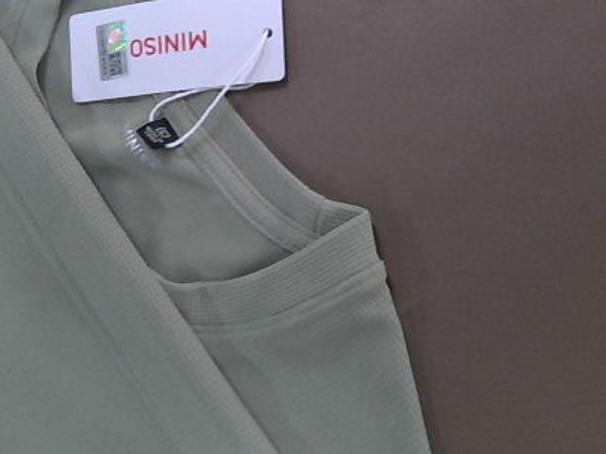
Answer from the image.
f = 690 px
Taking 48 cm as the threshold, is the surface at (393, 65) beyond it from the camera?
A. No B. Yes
A
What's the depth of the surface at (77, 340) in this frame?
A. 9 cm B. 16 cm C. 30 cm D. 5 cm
C
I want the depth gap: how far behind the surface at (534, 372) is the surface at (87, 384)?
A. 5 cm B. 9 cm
A
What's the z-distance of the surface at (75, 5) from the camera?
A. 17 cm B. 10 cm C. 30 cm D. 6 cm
C
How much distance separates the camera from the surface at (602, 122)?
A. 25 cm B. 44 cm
A
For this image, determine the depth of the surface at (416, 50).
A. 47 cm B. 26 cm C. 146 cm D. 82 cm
B
